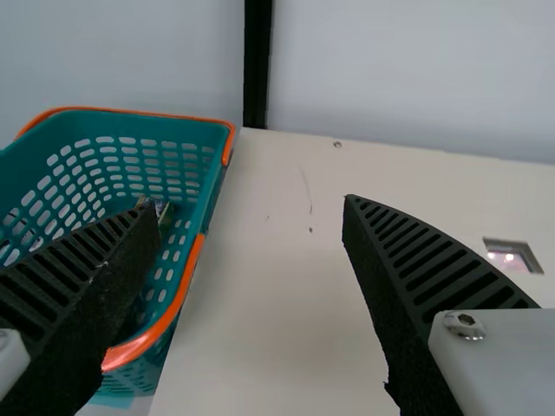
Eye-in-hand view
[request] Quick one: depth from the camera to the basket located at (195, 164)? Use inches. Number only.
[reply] 22.6
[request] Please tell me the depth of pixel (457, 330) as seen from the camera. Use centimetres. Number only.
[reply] 6.6
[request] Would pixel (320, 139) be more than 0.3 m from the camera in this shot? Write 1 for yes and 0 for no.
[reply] 1
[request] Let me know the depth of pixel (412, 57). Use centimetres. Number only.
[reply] 55.8
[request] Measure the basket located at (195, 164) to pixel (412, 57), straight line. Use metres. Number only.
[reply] 0.404
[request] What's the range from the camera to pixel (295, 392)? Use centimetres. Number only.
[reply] 30.4
